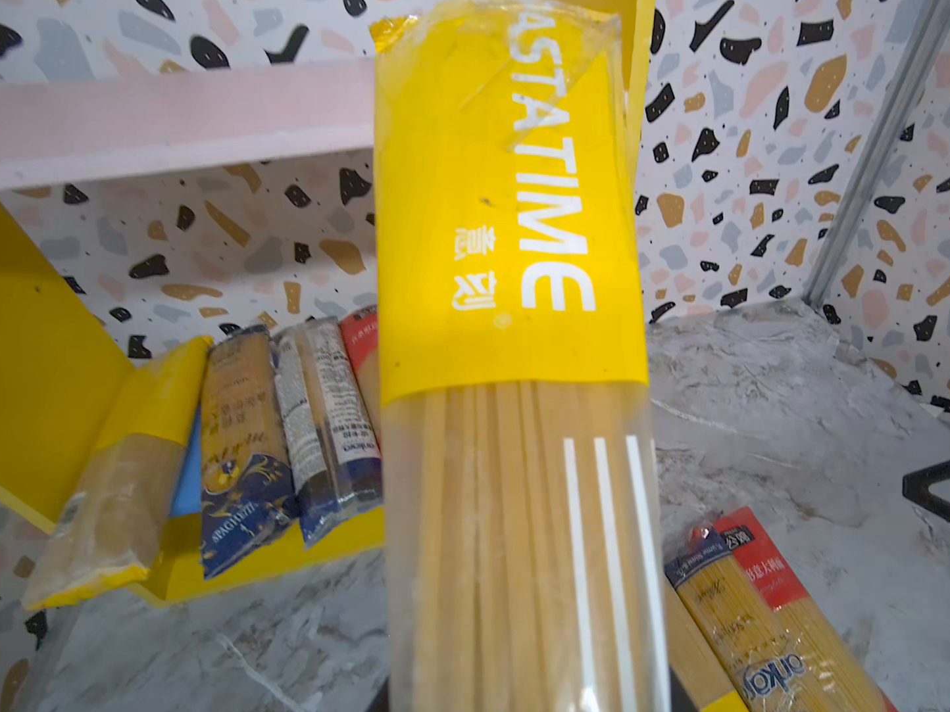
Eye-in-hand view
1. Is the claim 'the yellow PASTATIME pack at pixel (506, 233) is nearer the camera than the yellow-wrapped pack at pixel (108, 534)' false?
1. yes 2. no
2.
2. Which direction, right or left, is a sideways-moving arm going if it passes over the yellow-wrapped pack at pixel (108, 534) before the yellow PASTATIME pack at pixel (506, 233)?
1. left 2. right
2.
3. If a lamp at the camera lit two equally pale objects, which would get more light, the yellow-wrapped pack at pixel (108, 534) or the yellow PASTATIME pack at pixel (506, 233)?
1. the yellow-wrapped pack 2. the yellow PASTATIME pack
2.
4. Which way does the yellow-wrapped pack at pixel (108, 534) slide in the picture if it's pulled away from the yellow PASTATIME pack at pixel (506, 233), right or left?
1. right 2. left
2.
